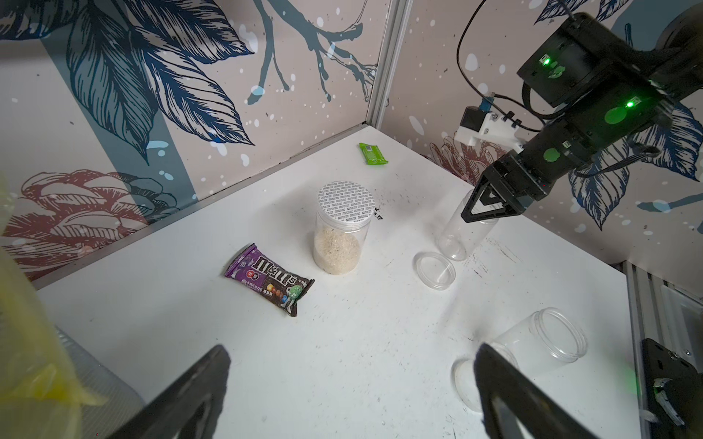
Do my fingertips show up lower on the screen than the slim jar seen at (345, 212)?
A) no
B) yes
B
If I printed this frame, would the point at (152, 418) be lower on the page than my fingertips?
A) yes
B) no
A
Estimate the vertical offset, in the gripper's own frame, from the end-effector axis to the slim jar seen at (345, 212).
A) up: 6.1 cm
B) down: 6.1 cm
B
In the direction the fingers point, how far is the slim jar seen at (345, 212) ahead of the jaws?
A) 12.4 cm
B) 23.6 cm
B
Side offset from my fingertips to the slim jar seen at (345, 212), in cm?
left: 0.6 cm
